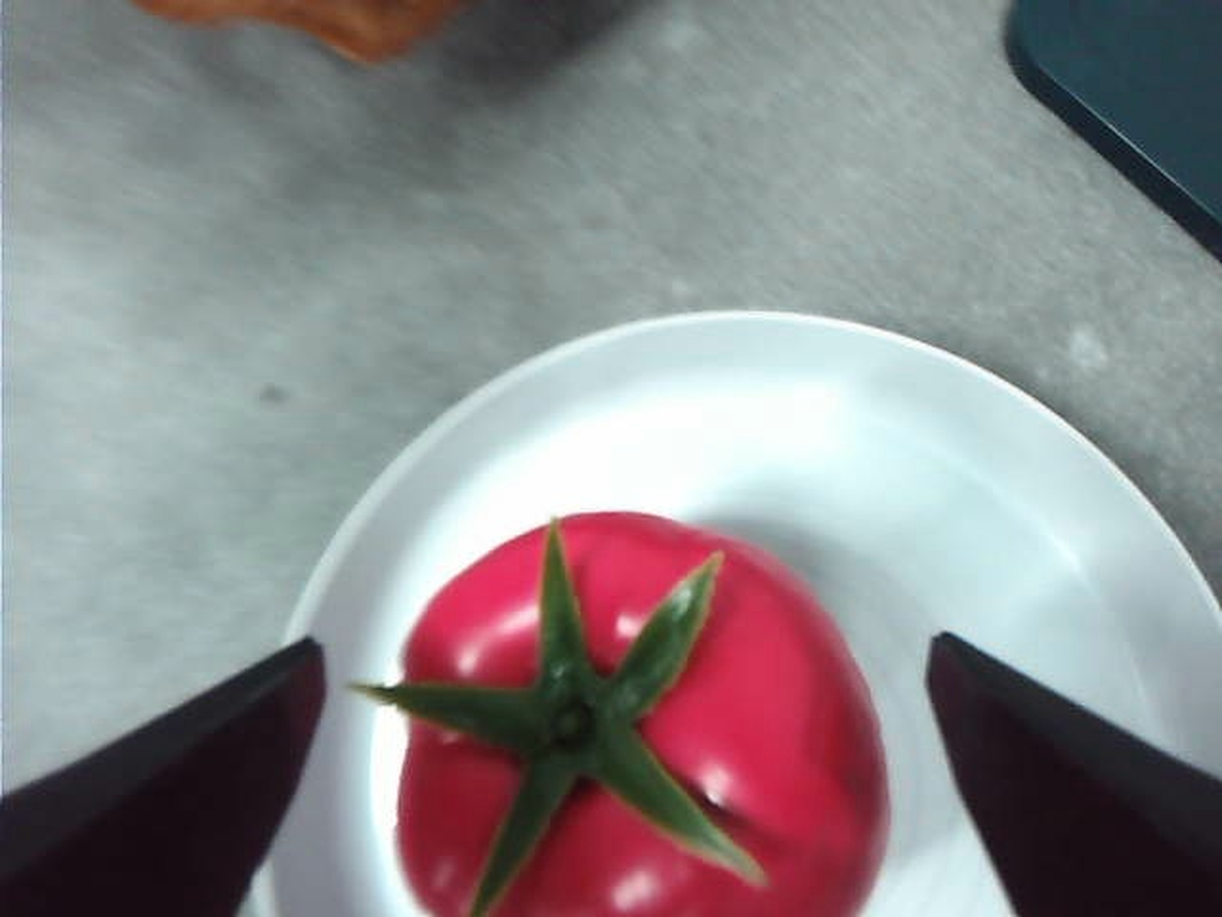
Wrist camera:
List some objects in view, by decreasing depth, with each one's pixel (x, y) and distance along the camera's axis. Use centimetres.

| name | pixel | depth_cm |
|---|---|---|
| dark teal object | [1140, 81] | 18.9 |
| white plate | [921, 493] | 17.9 |
| red tomato | [770, 721] | 11.9 |

